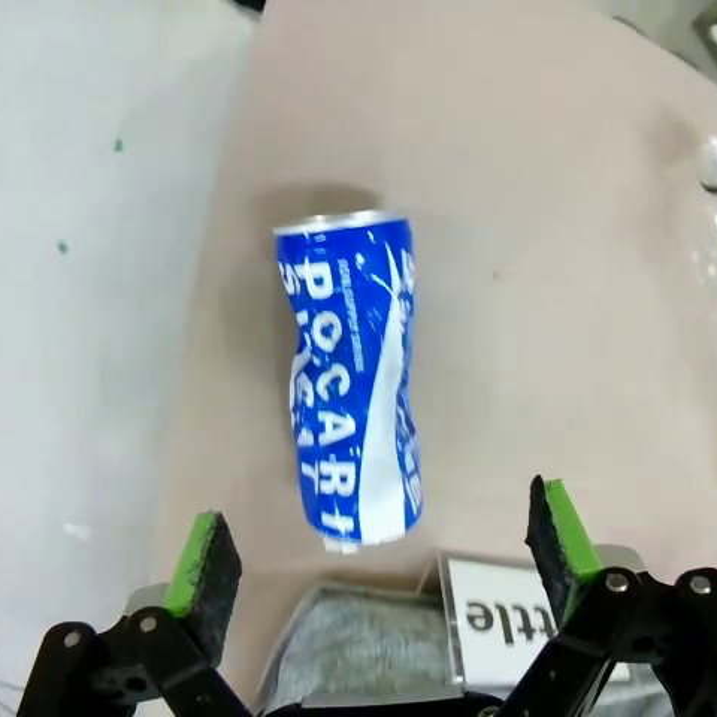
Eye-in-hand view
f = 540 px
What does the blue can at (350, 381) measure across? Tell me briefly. Somewhere near 47 mm.
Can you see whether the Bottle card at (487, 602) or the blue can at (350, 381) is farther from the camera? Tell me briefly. That would be the Bottle card.
